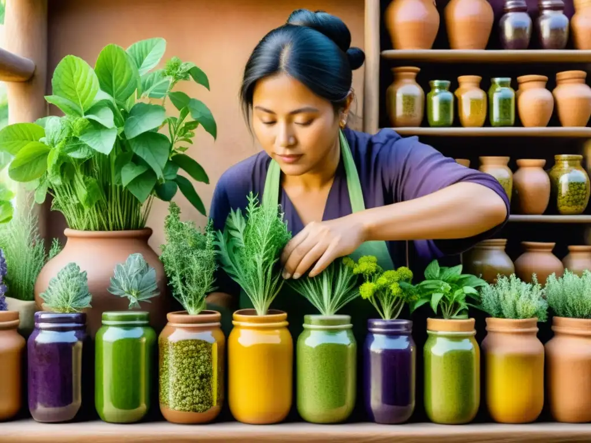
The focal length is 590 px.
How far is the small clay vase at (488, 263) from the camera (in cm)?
210.0
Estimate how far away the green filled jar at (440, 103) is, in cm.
229.3
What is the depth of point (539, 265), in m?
2.223
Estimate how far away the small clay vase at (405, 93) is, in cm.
227.0
